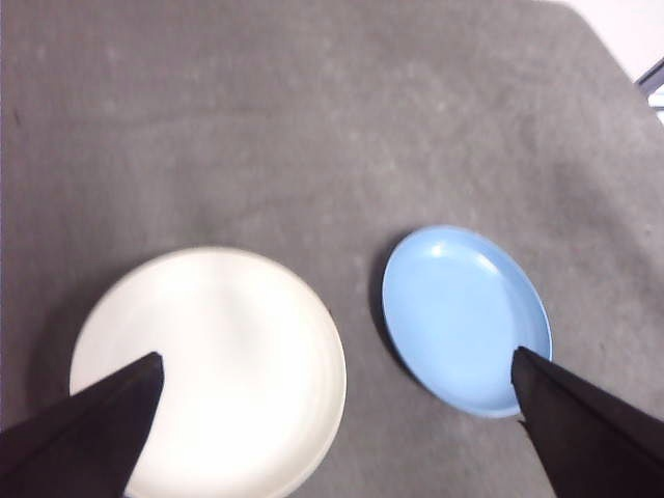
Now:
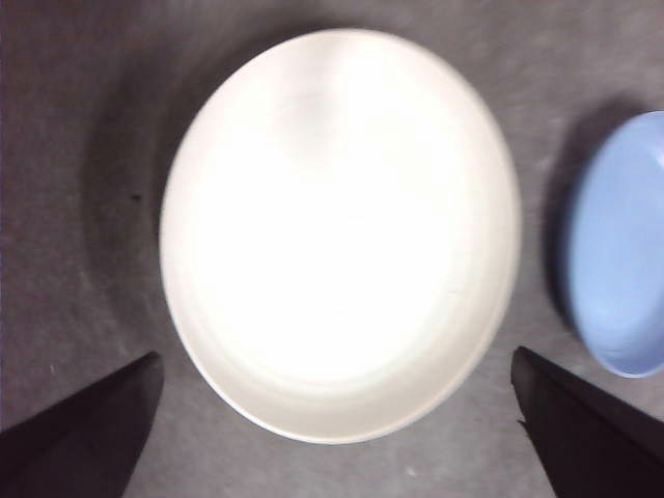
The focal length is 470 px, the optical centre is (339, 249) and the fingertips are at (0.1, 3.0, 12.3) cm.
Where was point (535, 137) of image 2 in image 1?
[346, 273]
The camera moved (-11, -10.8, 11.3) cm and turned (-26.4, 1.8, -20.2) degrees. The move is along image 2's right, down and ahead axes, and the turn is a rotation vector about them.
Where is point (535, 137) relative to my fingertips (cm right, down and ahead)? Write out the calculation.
Match in image 1: (346, 273)
Lens distortion: small
Corrected for the turn = (346, 273) rotated by (26.4, -1.8, 20.2) degrees = (362, 48)
Disparity in x = 362 - 535 = -173 px
Pixels from centre = 362 - 339 = 23 px
Depth = (focal length * move right - pixels from centre * move ahead) / disparity = (470 * (-11) - 23 * 11.3) / (-173) = (-5170 - 259.9) / (-173) = -5429.9 / (-173) = 31.4 cm
Right of the camera = (x - centre x) * depth / focal length = (535 - 339) * 31.4 / 470 = 13.1 cm
Down from the camera = (y - centre y) * depth / focal length = (137 - 249) * 31.4 / 470 = -7.5 cm
From the fingertips = (right, down, depth) - fingertips = (13.1, -7.5, 31.4) - (0.1, 3.0, 12.3) = (13.0, -10.5, 19.1) cm
Between the fingers? no
